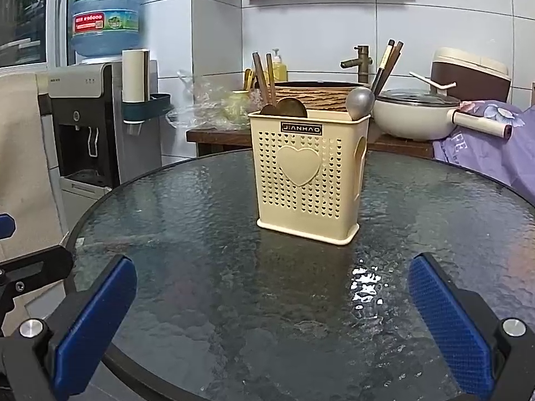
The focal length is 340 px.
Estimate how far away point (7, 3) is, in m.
0.913
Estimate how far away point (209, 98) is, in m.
1.156
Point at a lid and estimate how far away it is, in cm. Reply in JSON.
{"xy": [453, 56], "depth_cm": 100.8}
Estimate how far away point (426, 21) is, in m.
1.190
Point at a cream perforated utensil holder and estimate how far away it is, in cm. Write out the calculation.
Pixel: (309, 161)
Edges: (255, 170), (362, 180)
Span in the image = √((362 - 255)² + (180 - 170)²) = 107 px
Actual span ≈ 13.8 cm
Distance = focal length · actual span / span in the image = 340 · 13.8 / 107 = 43.9 cm
